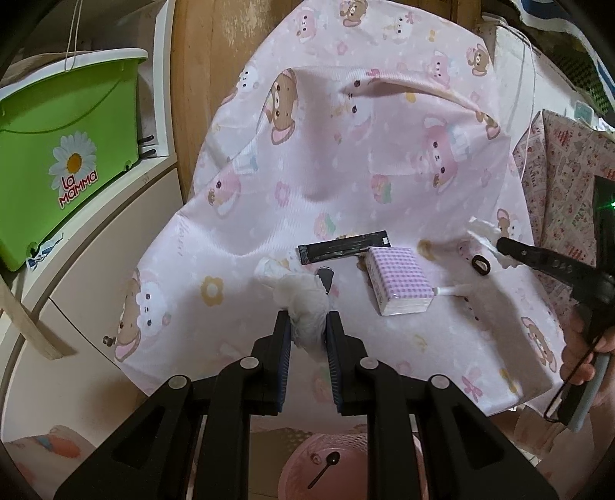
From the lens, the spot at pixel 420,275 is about 22 cm away.
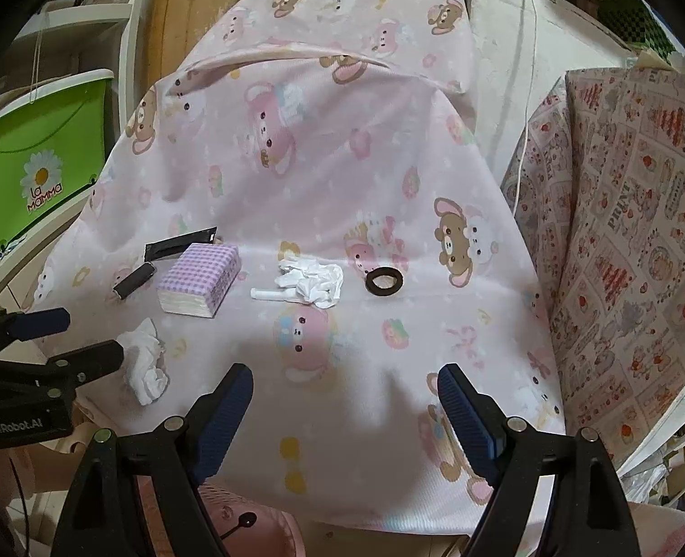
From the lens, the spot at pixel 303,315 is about 22 cm away.
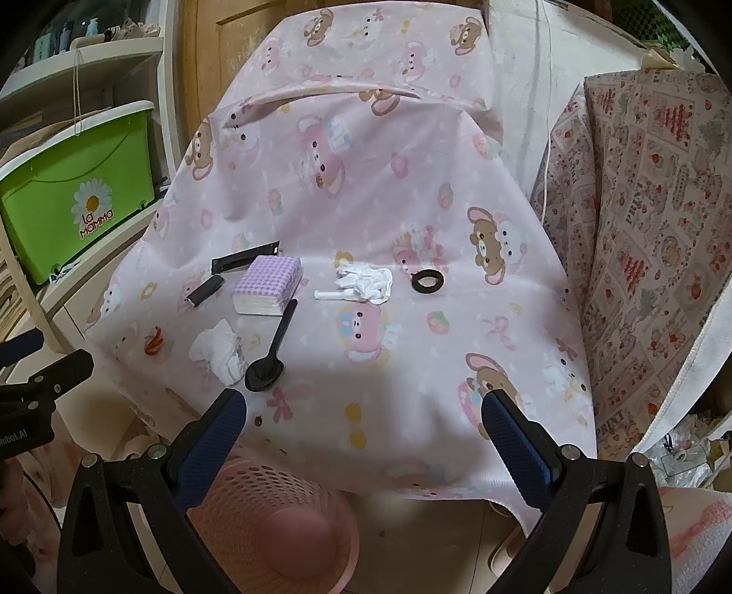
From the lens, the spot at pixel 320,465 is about 16 cm away.
